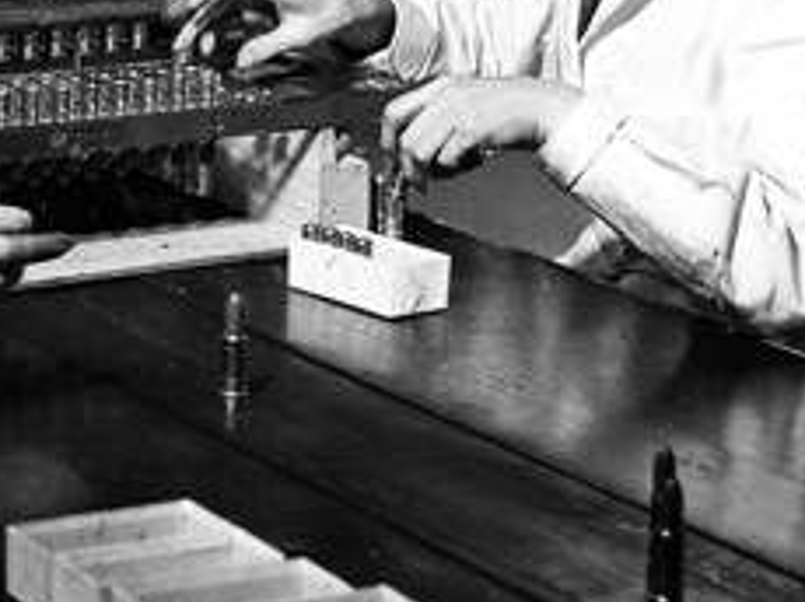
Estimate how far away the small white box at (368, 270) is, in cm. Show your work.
Opposite edges: (286, 255), (449, 292)
Actual size ≈ 17.4 cm
Apparent size = √((449 - 286)² + (292 - 255)²) = 167 px
Focal length ≈ 2780 px
Depth = focal length · actual size / apparent size = 2780 · 17.4 / 167 = 289.7 cm
